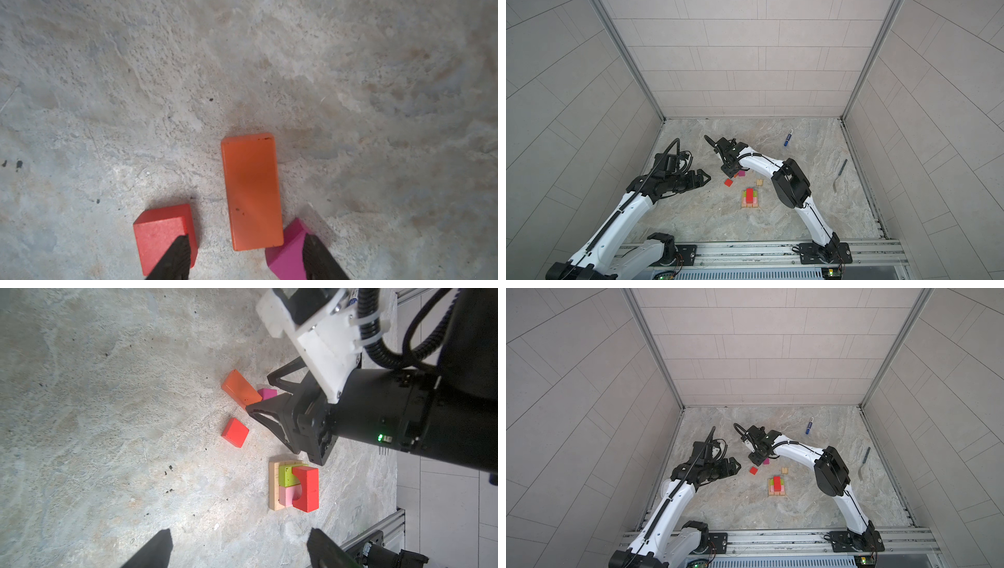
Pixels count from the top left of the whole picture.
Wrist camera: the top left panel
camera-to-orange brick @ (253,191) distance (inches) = 4.9
